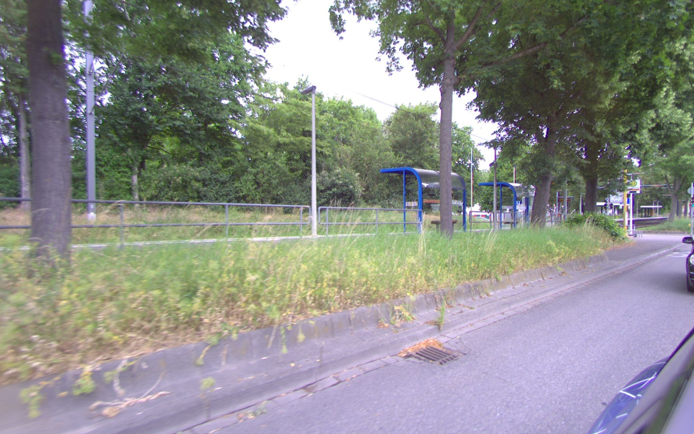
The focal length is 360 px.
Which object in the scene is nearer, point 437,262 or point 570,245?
point 437,262

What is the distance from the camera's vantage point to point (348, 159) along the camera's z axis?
29704 millimetres

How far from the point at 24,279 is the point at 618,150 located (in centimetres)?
2023

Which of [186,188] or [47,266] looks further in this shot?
[186,188]

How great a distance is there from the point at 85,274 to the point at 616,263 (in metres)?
12.8

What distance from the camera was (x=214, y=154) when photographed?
2084 cm

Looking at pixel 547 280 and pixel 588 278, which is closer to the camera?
pixel 547 280

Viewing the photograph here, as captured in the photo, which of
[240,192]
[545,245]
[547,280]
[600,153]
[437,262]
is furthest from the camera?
[240,192]

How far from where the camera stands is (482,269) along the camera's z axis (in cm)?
642

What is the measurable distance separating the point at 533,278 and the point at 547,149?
29.4 feet

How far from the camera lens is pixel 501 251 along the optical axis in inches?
278

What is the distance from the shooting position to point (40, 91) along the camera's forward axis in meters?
4.44

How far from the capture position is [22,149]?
1548 centimetres

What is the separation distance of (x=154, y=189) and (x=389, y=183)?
752 inches

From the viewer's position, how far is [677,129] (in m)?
17.1

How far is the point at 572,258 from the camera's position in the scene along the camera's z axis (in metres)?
9.65

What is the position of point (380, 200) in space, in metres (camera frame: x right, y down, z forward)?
(2.86, -1.33, 30.61)

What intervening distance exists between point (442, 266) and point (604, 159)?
15.0 meters

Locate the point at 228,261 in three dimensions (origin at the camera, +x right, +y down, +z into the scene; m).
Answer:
(-1.50, 0.53, 4.54)

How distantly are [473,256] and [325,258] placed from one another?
3.16m

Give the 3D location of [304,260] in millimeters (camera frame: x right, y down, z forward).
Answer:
(-565, 551, 4751)

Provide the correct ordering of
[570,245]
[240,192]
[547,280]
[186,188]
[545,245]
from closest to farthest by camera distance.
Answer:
[547,280] → [545,245] → [570,245] → [186,188] → [240,192]

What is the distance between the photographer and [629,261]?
37.2 feet
